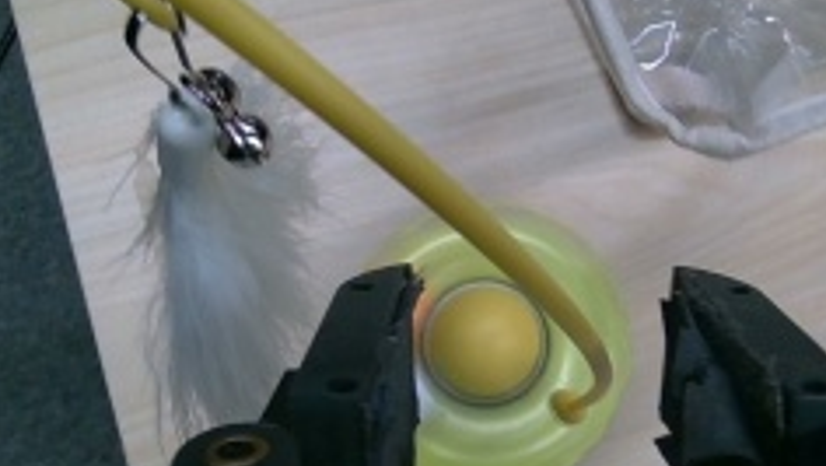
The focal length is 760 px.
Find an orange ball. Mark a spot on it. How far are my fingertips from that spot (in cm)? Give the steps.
Where the fingertips would meet: pixel (540, 341), depth ≈ 11.4 cm
Orange ball: pixel (484, 341), depth ≈ 21.4 cm
Forward = object depth − fingertip depth = 21.4 − 11.4 = 10.0 cm
Right of the fingertips ≈ -0.7 cm
Down from the fingertips ≈ 0.7 cm
Distance = √(forward² + right² + down²) = √(10.0² + (-0.7)² + 0.7²) = 10.0 cm
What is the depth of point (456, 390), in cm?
21.8
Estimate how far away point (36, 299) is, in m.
0.88
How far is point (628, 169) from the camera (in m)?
0.30
